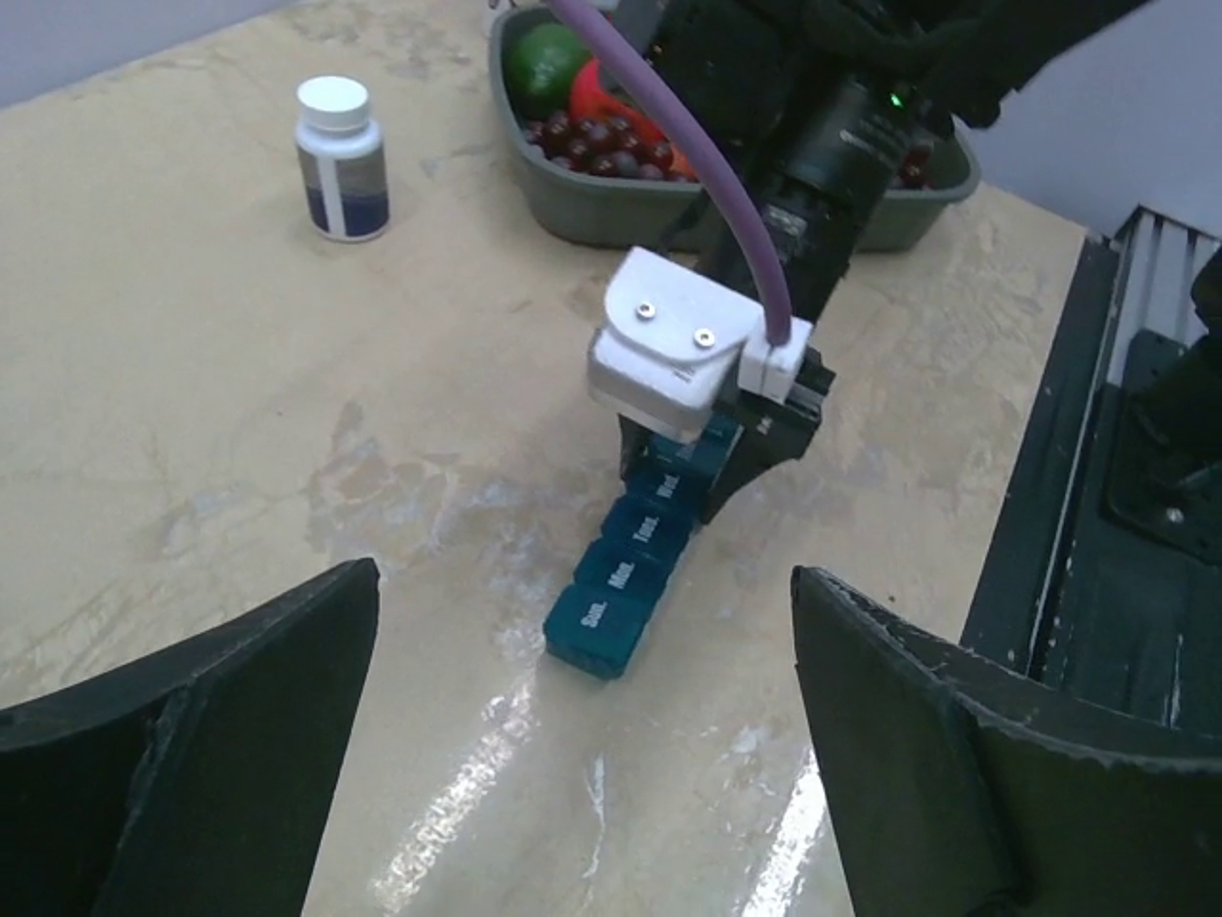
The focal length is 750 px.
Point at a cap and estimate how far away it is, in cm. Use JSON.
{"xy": [333, 100], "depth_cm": 42.2}
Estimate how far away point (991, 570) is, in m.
0.408
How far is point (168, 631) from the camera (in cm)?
31.6
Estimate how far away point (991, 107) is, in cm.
24.5
